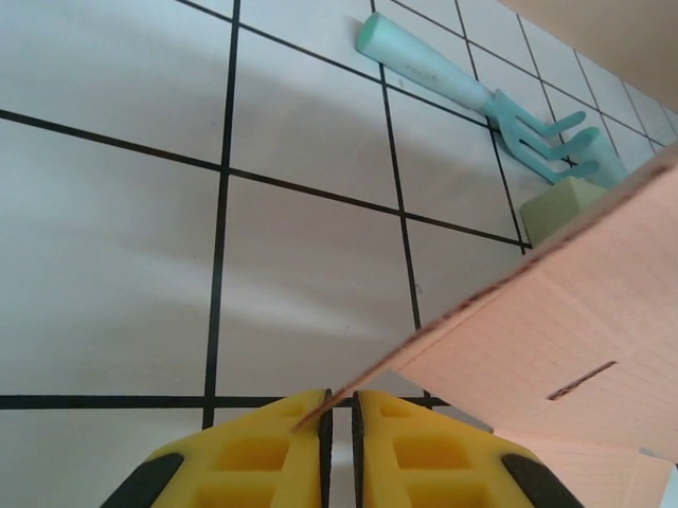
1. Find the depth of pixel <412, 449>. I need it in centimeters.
7.0 centimeters
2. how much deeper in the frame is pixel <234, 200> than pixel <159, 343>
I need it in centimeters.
3.8 centimeters
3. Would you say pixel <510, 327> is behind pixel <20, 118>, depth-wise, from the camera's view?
no
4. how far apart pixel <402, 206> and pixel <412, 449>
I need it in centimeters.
18.0 centimeters
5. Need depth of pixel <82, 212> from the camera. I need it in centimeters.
15.2 centimeters
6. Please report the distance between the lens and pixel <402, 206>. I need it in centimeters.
23.7 centimeters
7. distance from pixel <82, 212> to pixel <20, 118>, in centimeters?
4.3 centimeters
